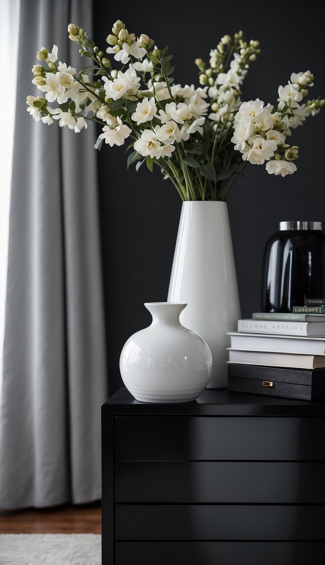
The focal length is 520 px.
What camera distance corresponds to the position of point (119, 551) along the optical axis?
3.87 feet

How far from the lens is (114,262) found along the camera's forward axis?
219 cm

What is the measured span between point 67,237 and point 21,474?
952mm

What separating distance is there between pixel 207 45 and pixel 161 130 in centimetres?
111

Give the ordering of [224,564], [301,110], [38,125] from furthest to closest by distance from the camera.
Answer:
1. [38,125]
2. [301,110]
3. [224,564]

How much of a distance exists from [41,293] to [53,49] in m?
1.03

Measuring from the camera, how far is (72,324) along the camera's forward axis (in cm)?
204

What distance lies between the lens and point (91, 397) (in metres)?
2.06

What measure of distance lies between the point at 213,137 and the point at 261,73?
2.79 feet

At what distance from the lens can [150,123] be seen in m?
1.31

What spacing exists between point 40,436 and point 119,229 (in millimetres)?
892

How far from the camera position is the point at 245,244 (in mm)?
2158

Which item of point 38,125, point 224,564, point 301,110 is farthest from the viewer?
point 38,125

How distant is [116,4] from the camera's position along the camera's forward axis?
2154mm

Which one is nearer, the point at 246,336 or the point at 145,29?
the point at 246,336

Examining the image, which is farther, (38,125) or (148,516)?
(38,125)

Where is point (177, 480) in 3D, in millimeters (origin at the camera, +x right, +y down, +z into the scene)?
(34, 450, 1179)

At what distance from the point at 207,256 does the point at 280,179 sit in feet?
2.96

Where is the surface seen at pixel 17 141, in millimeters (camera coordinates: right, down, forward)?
(-579, -560, 2057)

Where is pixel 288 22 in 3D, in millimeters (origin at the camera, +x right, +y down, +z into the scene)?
(518, -1066, 2117)

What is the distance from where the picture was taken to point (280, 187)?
2.14 metres

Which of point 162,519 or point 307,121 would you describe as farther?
point 307,121

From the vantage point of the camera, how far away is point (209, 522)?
1171 mm
